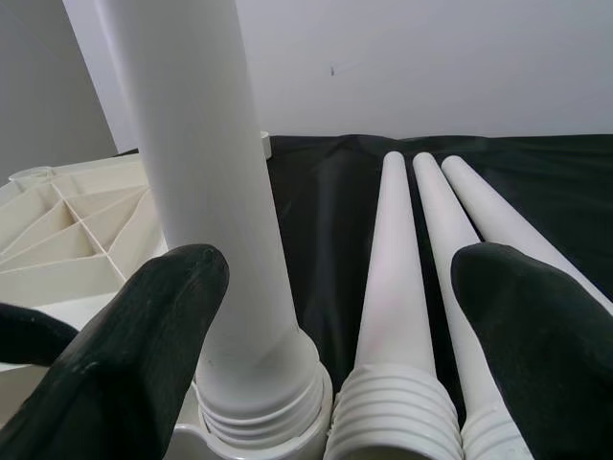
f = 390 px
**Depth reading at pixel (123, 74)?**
Its depth is about 4.5 inches.

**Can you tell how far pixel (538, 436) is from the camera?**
The camera is 2.7 inches from pixel (538, 436).

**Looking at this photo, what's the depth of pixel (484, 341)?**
It's 3.4 inches away.

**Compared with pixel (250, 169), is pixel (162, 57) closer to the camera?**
Yes

